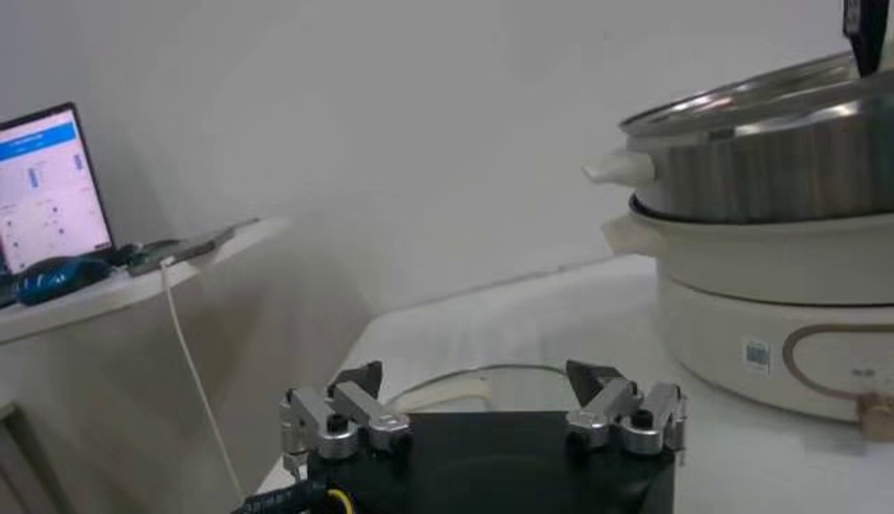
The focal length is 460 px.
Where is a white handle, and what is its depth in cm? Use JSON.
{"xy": [625, 168], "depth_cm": 35.4}
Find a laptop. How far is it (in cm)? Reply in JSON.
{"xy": [53, 224], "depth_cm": 70.5}
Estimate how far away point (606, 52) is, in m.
0.642
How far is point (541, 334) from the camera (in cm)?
55.3
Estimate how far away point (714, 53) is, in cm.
62.7
